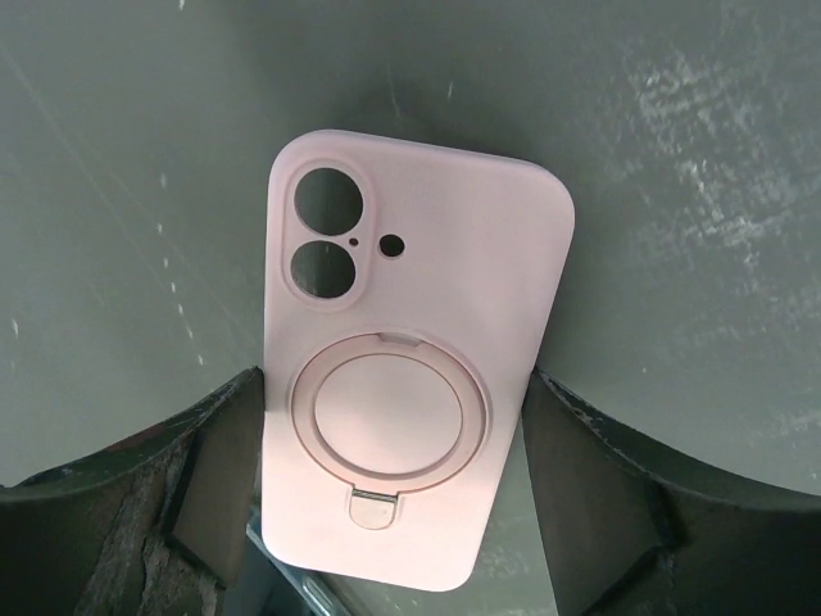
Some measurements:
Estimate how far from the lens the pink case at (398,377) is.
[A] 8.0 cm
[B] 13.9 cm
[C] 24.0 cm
[B]
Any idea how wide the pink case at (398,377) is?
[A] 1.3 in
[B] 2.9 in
[B]
